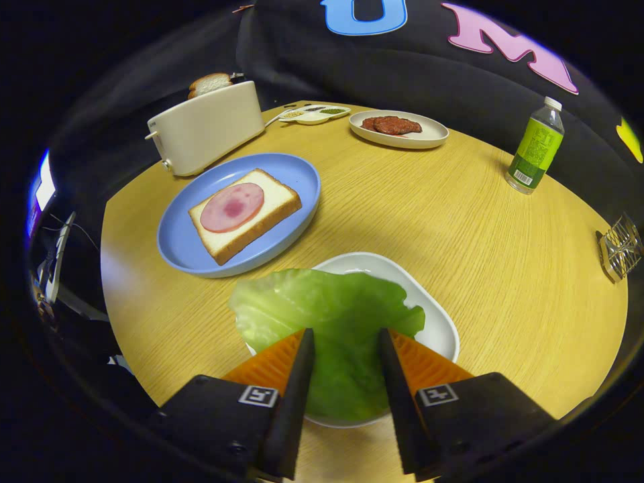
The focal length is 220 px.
Query: Tell me how far into the scene the blue plate seen at <184, 247> sits, measured from the camera.
(A) 13.3cm
(B) 4.6cm
(C) 22.6cm
(D) 7.8cm
Result: (C) 22.6cm
Query: Tell me how far into the scene the small divided condiment dish seen at <316, 114> sits, measured from the camera.
(A) 45.7cm
(B) 27.1cm
Result: (A) 45.7cm
Query: Tell me how far into the scene the white tray seen at <438, 322> sits, measured from the camera.
(A) 14.6cm
(B) 33.8cm
(C) 51.4cm
(D) 22.2cm
Result: (A) 14.6cm
